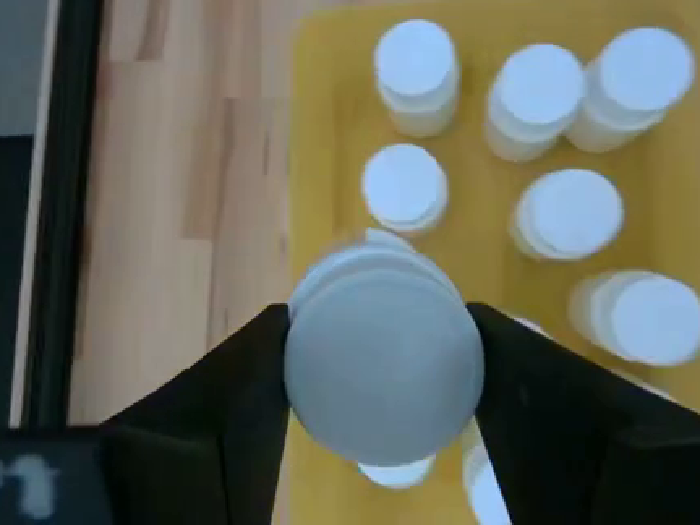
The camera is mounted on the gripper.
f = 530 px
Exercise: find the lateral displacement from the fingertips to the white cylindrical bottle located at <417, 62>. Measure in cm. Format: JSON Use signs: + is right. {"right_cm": 2.5}
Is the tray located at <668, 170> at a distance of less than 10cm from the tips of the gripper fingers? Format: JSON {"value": false}
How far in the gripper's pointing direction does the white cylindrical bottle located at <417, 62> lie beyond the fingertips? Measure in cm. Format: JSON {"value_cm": 15.1}
